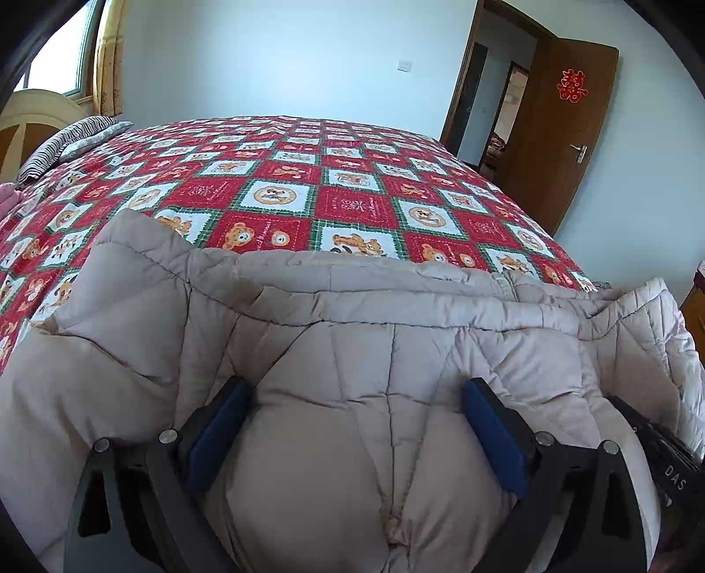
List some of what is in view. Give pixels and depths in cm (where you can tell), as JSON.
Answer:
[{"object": "large beige quilted padded garment", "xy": [352, 334], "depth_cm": 12.3}, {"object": "open brown door", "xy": [569, 145]}, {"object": "wooden cabinet", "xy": [696, 308]}, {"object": "striped pillow", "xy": [53, 148]}]

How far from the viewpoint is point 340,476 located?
80 mm

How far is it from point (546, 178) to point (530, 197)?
250mm

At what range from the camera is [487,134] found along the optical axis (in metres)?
3.032

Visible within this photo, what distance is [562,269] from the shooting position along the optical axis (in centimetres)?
32.0

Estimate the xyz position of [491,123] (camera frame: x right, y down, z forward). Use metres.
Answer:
(1.968, -2.572, 2.904)

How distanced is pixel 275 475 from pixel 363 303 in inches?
3.41

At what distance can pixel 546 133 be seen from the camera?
4.792 feet

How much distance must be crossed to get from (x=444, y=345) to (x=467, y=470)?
62 mm

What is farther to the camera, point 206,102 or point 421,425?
point 206,102

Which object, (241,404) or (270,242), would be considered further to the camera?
(270,242)

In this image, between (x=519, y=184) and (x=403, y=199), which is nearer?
(x=403, y=199)

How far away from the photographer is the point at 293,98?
145.5 centimetres

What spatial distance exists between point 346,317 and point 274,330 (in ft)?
0.113

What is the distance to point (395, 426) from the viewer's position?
0.332 ft

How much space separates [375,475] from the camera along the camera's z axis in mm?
85

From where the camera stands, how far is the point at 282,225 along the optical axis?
0.810ft

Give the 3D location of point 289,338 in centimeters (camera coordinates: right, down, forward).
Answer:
(-3.0, 1.7, 12.1)
